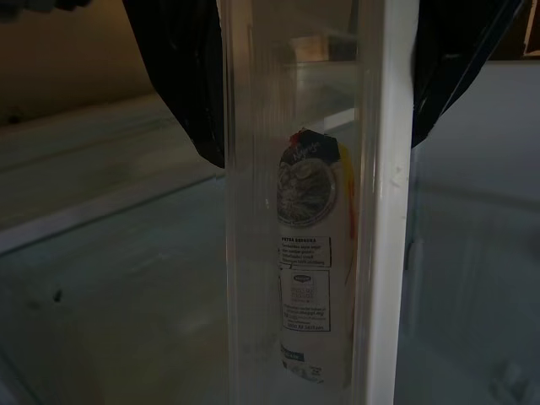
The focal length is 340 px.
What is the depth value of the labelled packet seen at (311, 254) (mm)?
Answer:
It's about 106 mm away.
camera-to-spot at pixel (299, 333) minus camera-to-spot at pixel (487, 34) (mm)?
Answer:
Looks like 51 mm.
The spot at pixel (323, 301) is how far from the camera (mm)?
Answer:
Close to 108 mm.
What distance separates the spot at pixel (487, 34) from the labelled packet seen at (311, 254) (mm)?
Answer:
roughly 70 mm
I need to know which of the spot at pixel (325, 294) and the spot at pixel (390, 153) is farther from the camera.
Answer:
The spot at pixel (325, 294).
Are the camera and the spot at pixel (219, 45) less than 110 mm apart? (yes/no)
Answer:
yes
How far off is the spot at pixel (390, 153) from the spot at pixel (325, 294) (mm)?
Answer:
52 mm
